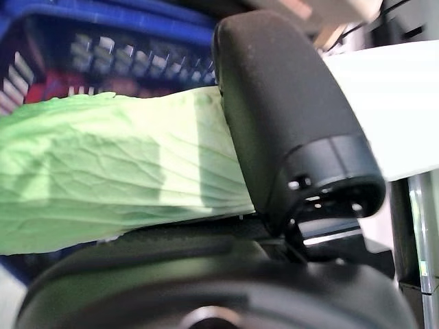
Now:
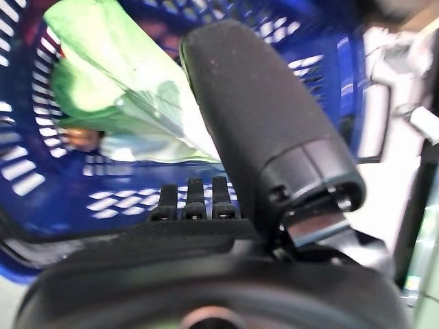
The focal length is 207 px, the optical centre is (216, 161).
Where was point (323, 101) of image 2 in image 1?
hidden
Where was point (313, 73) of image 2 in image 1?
hidden
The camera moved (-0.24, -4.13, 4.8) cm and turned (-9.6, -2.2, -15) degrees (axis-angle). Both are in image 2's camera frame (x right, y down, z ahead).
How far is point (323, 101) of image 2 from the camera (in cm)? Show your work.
In image 1: hidden, so can't triangulate
Estimated depth ≈ 34.2 cm
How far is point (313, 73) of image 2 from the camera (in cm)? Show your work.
In image 1: hidden, so can't triangulate
Estimated depth ≈ 34.6 cm
